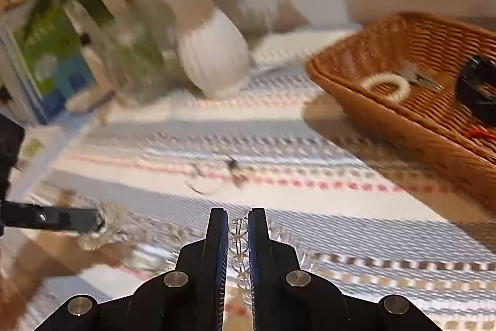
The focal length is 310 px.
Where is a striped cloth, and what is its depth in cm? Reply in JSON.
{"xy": [377, 224], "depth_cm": 20.9}
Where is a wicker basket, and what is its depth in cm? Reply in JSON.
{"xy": [428, 124], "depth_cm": 17.8}
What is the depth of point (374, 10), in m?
0.398
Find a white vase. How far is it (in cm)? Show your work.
Position in the image: (213, 53)
Edge pixels: (178, 51), (234, 25)
Apparent size = √((234 - 178)² + (51 - 25)²) = 62 px
True size ≈ 8.3 cm
Depth = focal length · true size / apparent size = 310 · 8.3 / 62 = 41.5 cm
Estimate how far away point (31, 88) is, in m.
0.615
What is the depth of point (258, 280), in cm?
8.2
